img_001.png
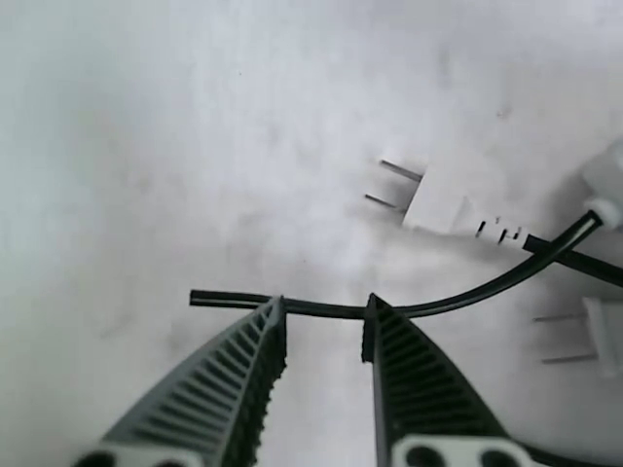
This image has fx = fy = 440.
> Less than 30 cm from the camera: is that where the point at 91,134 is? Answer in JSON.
{"value": true}
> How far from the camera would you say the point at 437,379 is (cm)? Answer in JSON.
{"value_cm": 9.8}
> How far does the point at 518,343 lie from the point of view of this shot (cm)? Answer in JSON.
{"value_cm": 13.6}
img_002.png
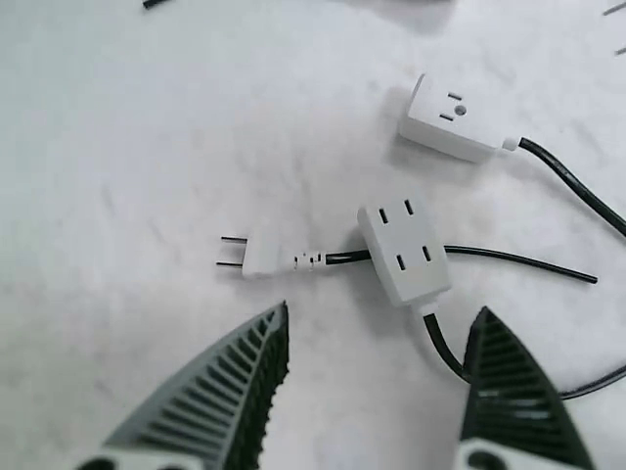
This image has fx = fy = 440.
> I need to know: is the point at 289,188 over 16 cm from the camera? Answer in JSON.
{"value": true}
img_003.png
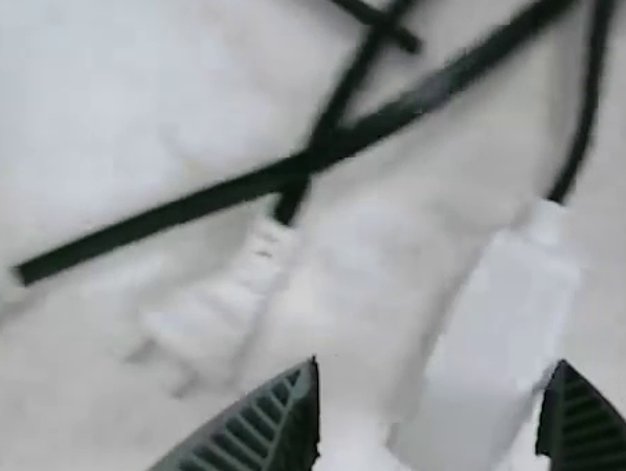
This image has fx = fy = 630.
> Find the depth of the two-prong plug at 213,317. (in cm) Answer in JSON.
{"value_cm": 13.2}
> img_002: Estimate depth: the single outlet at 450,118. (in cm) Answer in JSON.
{"value_cm": 20.4}
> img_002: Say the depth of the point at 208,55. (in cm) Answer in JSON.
{"value_cm": 21.7}
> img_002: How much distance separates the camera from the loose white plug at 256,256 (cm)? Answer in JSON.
{"value_cm": 19.8}
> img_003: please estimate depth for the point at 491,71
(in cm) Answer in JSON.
{"value_cm": 11.1}
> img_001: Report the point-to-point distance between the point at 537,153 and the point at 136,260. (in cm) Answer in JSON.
{"value_cm": 13.4}
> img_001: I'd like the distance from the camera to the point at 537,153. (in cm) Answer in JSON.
{"value_cm": 13.5}
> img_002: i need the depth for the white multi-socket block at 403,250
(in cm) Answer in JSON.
{"value_cm": 18.1}
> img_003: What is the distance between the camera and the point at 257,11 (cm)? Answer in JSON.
{"value_cm": 10.8}
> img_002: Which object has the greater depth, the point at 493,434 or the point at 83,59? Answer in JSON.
{"value": "point at 83,59"}
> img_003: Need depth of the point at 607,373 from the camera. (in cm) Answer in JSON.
{"value_cm": 13.7}
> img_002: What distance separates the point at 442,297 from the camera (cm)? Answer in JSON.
{"value_cm": 19.6}
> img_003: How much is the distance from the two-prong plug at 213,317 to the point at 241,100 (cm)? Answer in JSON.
{"value_cm": 4.6}
